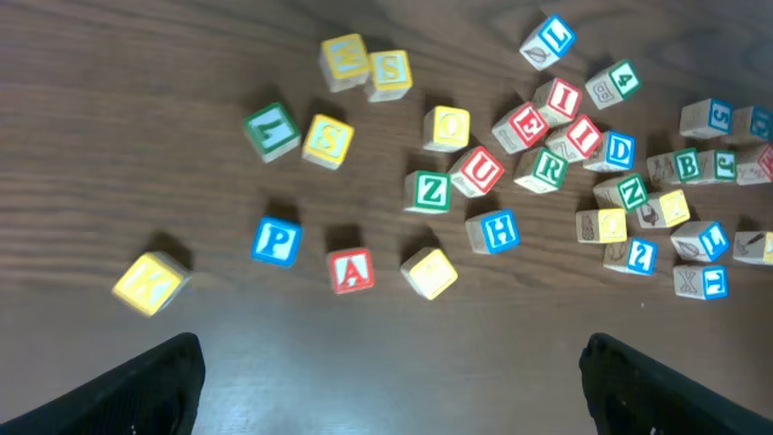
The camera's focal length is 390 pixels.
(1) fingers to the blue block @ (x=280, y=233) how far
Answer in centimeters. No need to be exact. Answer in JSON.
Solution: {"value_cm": 20}
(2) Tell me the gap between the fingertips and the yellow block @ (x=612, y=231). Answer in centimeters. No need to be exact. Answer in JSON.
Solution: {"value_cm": 33}
